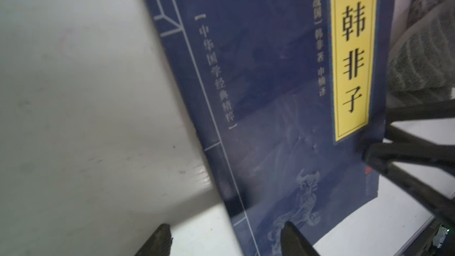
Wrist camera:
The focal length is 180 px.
In camera coordinates, the dark grey ribbed cloth at <433, 52> has a depth of 15.0 cm.
In the gripper's frame, the dark grey ribbed cloth at <433, 52> sits relative to its pointing line, up or down, at 7.3 cm up.
For the fingers to line up with the dark grey ribbed cloth at <433, 52>, the hand should shift 17.1 cm to the right.
